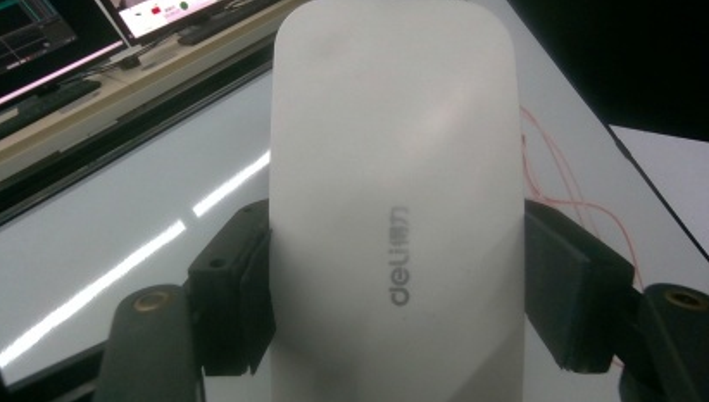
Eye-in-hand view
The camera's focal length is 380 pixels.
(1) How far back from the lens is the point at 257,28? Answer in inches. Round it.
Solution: roughly 51 inches
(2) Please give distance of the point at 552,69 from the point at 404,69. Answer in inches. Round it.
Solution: roughly 7 inches
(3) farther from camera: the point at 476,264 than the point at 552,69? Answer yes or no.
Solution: no
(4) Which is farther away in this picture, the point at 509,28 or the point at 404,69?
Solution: the point at 509,28
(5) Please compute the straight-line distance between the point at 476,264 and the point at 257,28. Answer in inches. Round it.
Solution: roughly 56 inches
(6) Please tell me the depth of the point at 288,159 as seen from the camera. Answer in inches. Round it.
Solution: roughly 3 inches
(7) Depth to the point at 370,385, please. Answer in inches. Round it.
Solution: roughly 3 inches
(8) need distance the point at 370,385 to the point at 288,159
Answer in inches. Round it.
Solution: roughly 2 inches
